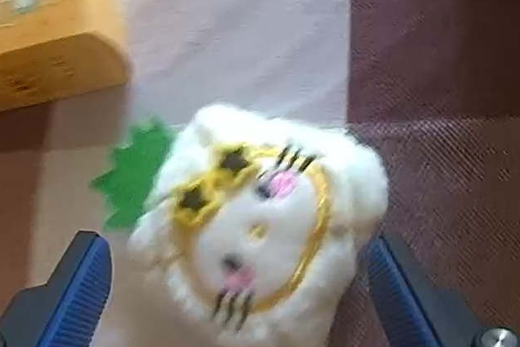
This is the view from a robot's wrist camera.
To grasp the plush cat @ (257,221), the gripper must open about 0.062 metres.
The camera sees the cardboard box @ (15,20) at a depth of 0.139 metres.
